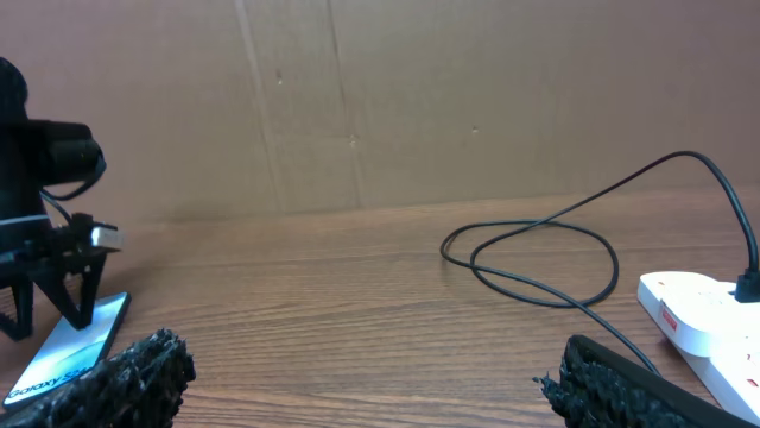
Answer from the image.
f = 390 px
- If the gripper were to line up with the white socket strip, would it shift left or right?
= right
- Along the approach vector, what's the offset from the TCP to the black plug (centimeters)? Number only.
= 15
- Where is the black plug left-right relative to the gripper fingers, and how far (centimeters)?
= 26 right
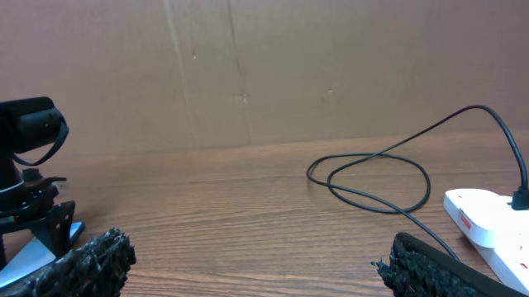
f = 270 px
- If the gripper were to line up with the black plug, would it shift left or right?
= right
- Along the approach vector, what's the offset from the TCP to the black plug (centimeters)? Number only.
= 15
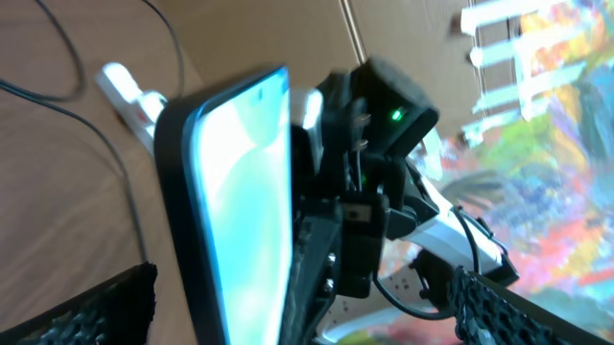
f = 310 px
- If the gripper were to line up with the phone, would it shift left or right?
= left
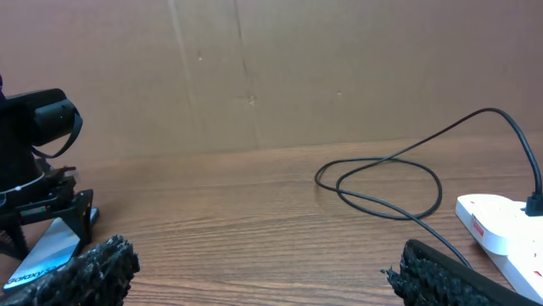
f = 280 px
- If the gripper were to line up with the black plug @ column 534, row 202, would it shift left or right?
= right
